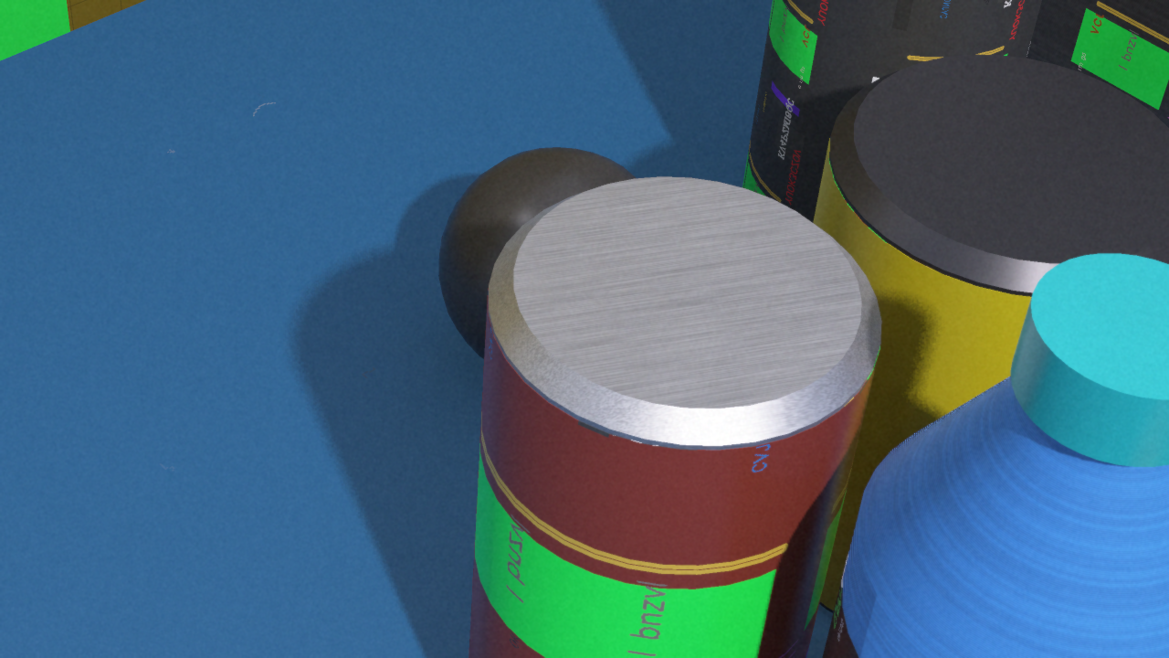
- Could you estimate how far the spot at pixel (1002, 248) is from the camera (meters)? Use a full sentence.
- From where the picture was taken, the spot at pixel (1002, 248) is about 0.358 meters away.
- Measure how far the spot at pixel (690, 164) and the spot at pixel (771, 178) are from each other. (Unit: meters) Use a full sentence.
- The 3D distance between the spot at pixel (690, 164) and the spot at pixel (771, 178) comes to 0.064 meters.
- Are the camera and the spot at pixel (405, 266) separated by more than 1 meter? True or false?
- False.
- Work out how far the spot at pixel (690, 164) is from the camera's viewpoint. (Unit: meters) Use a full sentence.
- From the lens, the spot at pixel (690, 164) is about 0.550 meters away.
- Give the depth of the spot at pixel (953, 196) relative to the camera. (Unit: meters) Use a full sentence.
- Measured from the camera, the spot at pixel (953, 196) is 0.368 meters away.
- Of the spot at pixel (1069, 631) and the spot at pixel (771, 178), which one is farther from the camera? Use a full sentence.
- When the spot at pixel (771, 178) and the spot at pixel (1069, 631) are compared by camera distance, the farther is the spot at pixel (771, 178).
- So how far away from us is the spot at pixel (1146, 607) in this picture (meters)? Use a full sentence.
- Judging by eye, the spot at pixel (1146, 607) is 0.278 meters from the camera.
